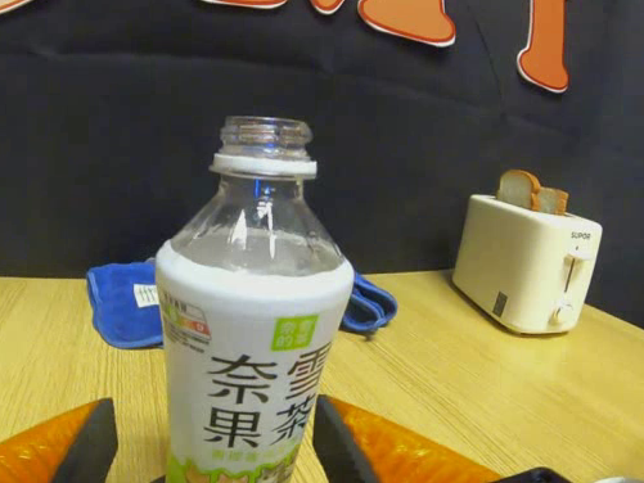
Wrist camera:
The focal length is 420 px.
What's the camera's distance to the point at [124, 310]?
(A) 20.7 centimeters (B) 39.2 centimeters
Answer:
B
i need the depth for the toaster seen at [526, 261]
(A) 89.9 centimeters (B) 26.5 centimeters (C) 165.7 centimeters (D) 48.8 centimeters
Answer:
D
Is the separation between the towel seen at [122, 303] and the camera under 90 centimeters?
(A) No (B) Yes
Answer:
B
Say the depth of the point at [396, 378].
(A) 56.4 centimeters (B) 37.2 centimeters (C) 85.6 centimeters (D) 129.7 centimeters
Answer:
B
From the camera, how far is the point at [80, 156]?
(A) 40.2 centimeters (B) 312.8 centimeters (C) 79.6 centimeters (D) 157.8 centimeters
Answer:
A
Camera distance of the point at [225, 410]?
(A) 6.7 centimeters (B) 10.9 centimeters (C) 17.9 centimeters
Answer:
B
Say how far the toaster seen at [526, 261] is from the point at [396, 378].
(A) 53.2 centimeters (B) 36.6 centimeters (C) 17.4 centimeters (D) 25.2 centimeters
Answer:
D
